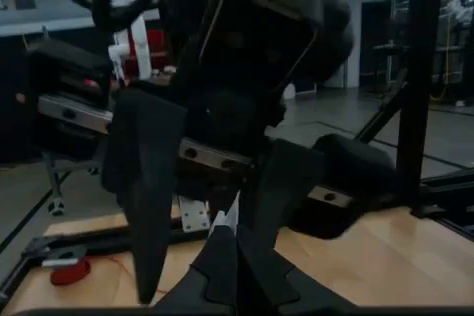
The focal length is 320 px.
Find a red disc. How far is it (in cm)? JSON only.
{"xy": [67, 275], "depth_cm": 51.0}
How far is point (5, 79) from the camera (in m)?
3.791
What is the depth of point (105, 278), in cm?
51.3
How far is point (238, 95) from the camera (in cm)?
16.4
